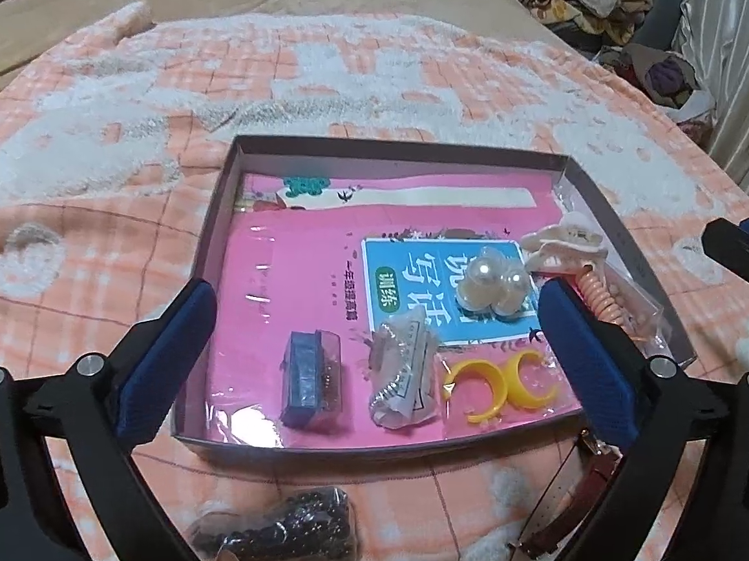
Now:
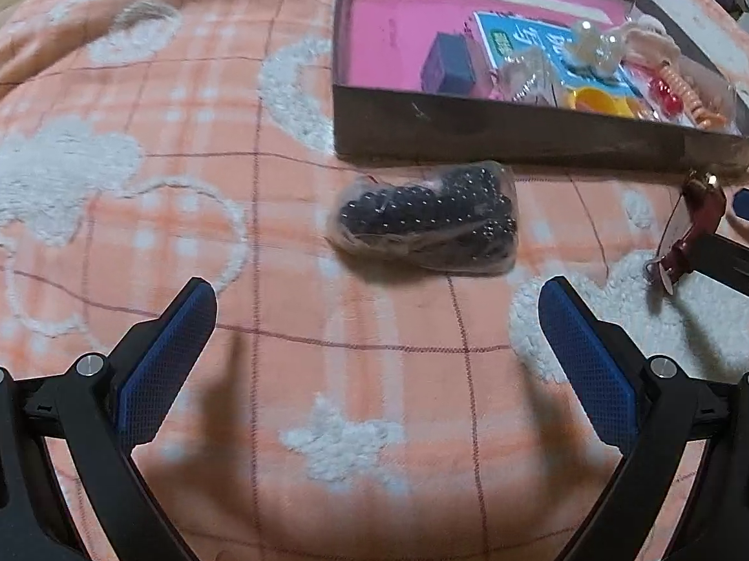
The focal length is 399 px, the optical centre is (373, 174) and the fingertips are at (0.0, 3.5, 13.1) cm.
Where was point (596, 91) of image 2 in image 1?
[481, 363]
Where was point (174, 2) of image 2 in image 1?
[57, 228]
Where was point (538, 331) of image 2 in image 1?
out of view
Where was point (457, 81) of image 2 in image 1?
[300, 410]
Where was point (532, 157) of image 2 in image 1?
[389, 462]
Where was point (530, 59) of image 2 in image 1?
[407, 335]
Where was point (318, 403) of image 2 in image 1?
out of view
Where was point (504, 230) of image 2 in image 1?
[339, 552]
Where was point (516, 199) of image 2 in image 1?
[363, 511]
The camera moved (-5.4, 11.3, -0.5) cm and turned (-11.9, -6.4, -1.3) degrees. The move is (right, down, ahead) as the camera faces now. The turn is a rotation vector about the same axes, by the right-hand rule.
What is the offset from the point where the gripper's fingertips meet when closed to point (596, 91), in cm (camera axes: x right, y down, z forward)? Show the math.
Match in image 1: (481, 363)
Lens distortion: too large to triangulate
Depth ≈ 20.7 cm
Right of the camera ≈ 13.3 cm
Down from the camera ≈ -4.9 cm
From the fingertips = (right, down, depth) − fingertips = (13.3, -4.9, 20.7) − (0.0, 3.5, 13.1) = (13.3, -8.4, 7.6) cm
Is that point where the fingertips would close? no
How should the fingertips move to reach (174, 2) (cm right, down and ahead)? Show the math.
Match in image 1: (57, 228)
Lens distortion: too large to triangulate
Depth ≈ 24.9 cm
Right of the camera ≈ -14.8 cm
Down from the camera ≈ -12.8 cm
From the fingertips = (right, down, depth) − fingertips = (-14.8, -12.8, 24.9) − (0.0, 3.5, 13.1) = (-14.8, -16.3, 11.8) cm
Is that point where the fingertips would close? no
